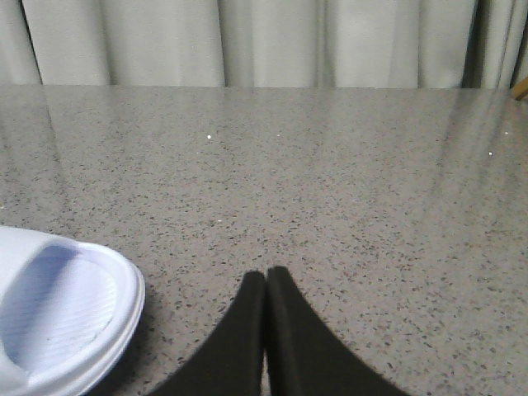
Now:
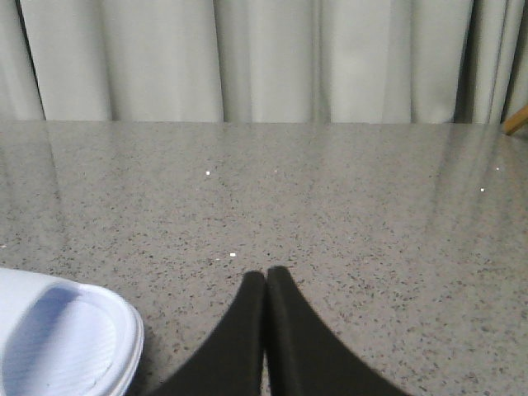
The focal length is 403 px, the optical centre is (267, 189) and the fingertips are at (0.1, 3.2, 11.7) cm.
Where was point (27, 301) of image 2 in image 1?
[25, 259]
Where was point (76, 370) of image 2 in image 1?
[76, 325]
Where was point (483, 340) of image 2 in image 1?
[490, 299]
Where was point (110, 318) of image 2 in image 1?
[111, 276]
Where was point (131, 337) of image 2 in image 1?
[132, 295]
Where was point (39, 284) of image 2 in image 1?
[37, 243]
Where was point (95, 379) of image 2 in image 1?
[95, 333]
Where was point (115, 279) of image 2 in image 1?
[116, 239]
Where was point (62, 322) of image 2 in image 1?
[62, 280]
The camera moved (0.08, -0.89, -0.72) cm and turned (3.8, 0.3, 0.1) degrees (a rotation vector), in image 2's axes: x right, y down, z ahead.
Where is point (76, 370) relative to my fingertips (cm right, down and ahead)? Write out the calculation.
Same point in image 1: (76, 325)
Lens distortion: small
Corrected for the turn = (76, 325) rotated by (-3.8, -0.3, -0.1) degrees = (69, 356)
Parallax in y = 356 − 370 = -14 px
Pixels from centre = 356 − 189 = 167 px
Depth = (focal length × move down − pixels from centre × move ahead) / parallax = (403 × (-0.89) − 167 × (-0.72)) / (-14) = (-358.67 − (-120.24)) / (-14) = -238.43 / (-14) = 17.0 cm
Right of the camera = (x − centre x) × depth / focal length = (76 − 267) × 17.0 / 403 = -8.1 cm
Down from the camera = (y − centre y) × depth / focal length = (370 − 189) × 17.0 / 403 = 7.6 cm
Offset = (right, down, depth) − fingertips = (-8.1, 7.6, 17.0) − (0.1, 3.2, 11.7) = (-8.2, 4.4, 5.3) cm
Between the fingers? no
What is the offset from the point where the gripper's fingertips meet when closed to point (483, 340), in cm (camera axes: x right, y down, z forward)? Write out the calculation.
Same point in image 1: (490, 299)
Lens distortion: small
Corrected for the turn = (490, 299) rotated by (-3.8, -0.3, -0.1) degrees = (492, 328)
Parallax in y = 328 − 340 = -12 px
Pixels from centre = 328 − 189 = 139 px
Depth = (focal length × move down − pixels from centre × move ahead) / parallax = (403 × (-0.89) − 139 × (-0.72)) / (-12) = (-358.67 − (-100.08)) / (-12) = -258.59 / (-12) = 21.5 cm
Right of the camera = (x − centre x) × depth / focal length = (483 − 267) × 21.5 / 403 = 11.5 cm
Down from the camera = (y − centre y) × depth / focal length = (340 − 189) × 21.5 / 403 = 8.1 cm
Offset = (right, down, depth) − fingertips = (11.5, 8.1, 21.5) − (0.1, 3.2, 11.7) = (11.4, 4.9, 9.8) cm
Between the fingers? no
